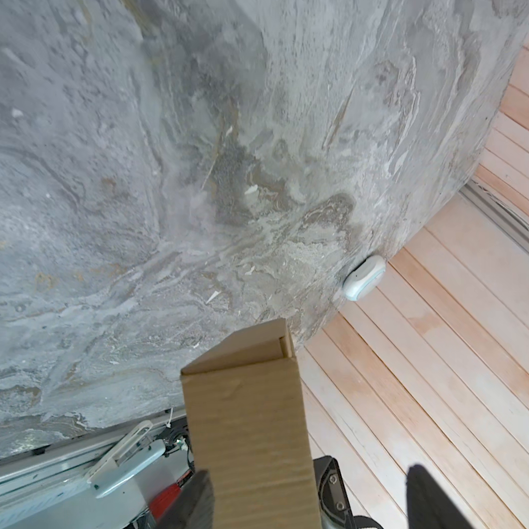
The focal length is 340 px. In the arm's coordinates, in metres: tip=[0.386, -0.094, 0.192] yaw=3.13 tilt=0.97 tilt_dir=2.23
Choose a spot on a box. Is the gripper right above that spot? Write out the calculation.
Box: pixel (255, 441)
Spot straight below the gripper: (26, 118)
Error right in the image ~ -0.008 m (as if seen from straight overhead; perspective puts the point's pixel right of the landing spot)
Error up in the image ~ -0.055 m
Image right, in the arm's axes = (cos(yaw), sin(yaw)) = (cos(3.13), sin(3.13)) = (-1.000, 0.012)
Image up, in the arm's axes = (-sin(yaw), cos(yaw)) = (-0.012, -1.000)
Move = error right * image right + error up * image up = -0.008 * (-1.000, 0.012) + (-0.055) * (-0.012, -1.000) = (0.009, 0.055) m
New position = tip + move = (0.386, -0.094) + (0.009, 0.055) = (0.395, -0.039) m
Length of the move = sqrt(0.009**2 + 0.055**2) = 0.056 m
Lined up (within 0.02 m)? 0.056 >= 0.02, so no
